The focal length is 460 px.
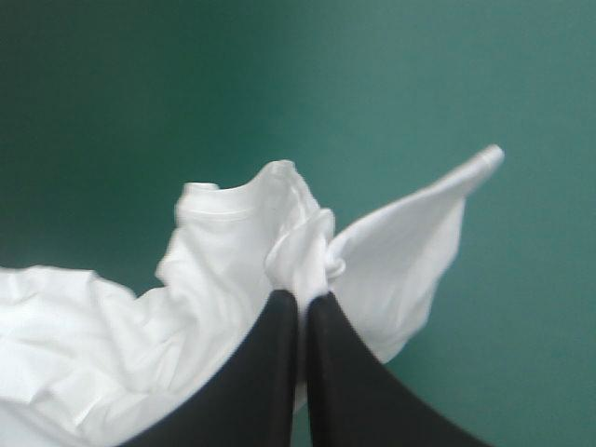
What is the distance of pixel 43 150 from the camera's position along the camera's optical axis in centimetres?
46.7

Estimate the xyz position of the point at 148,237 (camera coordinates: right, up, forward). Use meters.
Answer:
(-0.137, -0.033, 0.428)

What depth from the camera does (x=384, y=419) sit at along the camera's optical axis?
0.216 feet

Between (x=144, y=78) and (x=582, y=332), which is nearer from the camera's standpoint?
(x=582, y=332)

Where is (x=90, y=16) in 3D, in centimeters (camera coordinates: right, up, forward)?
(-21.6, 19.5, 48.8)

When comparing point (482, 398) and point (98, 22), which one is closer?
point (482, 398)

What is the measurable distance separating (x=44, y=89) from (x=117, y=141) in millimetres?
104

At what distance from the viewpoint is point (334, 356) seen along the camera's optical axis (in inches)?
3.37

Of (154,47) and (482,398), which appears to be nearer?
(482,398)

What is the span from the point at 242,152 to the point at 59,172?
0.615ft

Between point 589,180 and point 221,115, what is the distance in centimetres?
32.1

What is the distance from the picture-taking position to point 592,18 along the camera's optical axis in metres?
0.392

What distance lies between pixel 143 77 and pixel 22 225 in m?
0.187

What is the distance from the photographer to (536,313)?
358 mm

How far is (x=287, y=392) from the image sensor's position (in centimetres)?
7.8

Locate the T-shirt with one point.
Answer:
(298, 242)

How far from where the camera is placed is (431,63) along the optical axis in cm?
41.3

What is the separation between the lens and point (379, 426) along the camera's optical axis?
6.4cm
